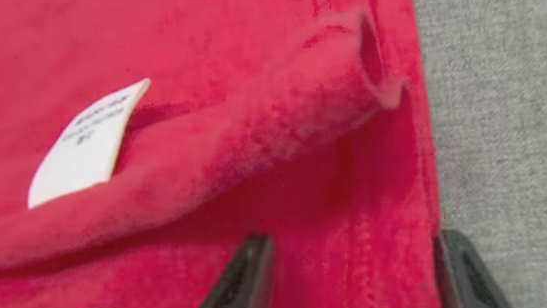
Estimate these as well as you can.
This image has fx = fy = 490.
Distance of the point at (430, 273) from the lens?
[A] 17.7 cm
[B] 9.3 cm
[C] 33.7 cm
B
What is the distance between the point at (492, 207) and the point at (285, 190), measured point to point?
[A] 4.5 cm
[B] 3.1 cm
A
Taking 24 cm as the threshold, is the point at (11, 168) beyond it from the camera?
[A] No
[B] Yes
A
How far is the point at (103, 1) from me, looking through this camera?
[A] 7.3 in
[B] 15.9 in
A
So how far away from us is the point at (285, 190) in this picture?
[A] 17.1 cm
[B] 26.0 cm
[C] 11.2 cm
C
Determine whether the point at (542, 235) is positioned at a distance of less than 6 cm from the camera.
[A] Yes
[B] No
B
